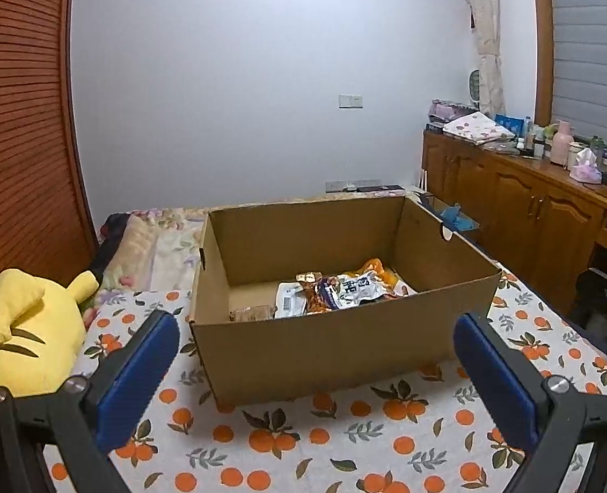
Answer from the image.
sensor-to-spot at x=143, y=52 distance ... 5.3ft.
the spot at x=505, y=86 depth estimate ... 5.7ft.
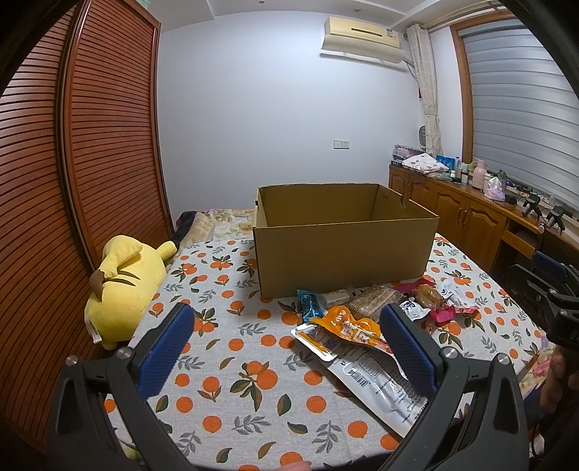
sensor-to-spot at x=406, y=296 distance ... 1.0ft.
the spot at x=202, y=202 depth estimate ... 7.2ft.
